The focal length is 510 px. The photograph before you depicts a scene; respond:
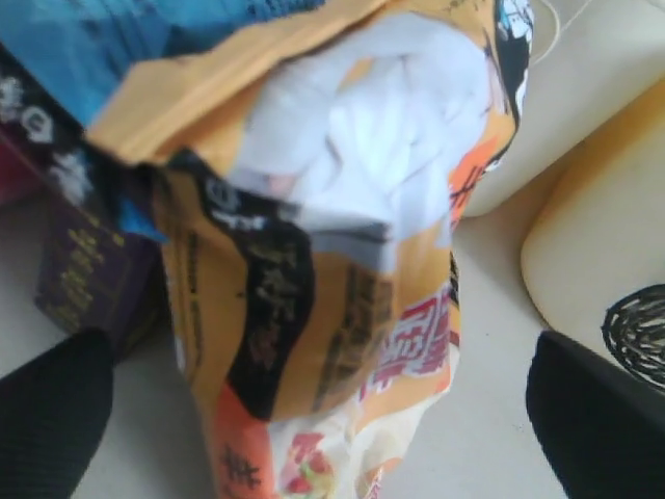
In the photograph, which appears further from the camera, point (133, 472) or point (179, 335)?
point (133, 472)

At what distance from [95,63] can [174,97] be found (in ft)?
0.077

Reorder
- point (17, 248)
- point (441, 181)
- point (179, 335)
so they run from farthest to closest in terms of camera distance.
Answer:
1. point (17, 248)
2. point (179, 335)
3. point (441, 181)

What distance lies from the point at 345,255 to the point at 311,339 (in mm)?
20

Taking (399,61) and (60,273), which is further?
(60,273)

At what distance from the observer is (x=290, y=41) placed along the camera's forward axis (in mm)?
71

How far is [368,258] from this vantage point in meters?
0.077

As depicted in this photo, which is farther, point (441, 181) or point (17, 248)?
point (17, 248)

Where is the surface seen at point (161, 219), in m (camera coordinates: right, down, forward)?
(-0.029, -0.002, 0.089)

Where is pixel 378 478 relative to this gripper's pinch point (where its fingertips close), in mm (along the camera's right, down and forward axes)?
(15, 41, 31)

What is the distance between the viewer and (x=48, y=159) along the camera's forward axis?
0.077m

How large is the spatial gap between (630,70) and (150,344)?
211 millimetres

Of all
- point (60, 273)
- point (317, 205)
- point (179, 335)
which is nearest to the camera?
point (317, 205)

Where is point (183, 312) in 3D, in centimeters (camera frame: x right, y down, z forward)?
(-3.1, 1.8, 10.9)

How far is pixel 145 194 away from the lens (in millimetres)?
84

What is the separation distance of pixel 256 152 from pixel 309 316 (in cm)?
3.8

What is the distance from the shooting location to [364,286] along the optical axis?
80 millimetres

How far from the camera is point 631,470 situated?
0.281 ft

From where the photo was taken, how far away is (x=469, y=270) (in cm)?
27.6

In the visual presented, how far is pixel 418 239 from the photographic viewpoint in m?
0.084

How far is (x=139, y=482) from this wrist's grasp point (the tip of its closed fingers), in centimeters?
7.4

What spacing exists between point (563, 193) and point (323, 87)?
25.4cm

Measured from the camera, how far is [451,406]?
0.215 metres

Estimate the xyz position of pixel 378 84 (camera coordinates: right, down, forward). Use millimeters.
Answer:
(7, -21, 75)

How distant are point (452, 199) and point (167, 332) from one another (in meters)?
0.113

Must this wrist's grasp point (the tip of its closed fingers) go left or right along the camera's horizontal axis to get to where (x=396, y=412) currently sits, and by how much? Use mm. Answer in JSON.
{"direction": "right", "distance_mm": 19}

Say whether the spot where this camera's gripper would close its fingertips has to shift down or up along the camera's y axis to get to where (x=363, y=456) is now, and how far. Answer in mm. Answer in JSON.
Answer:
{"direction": "down", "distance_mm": 33}
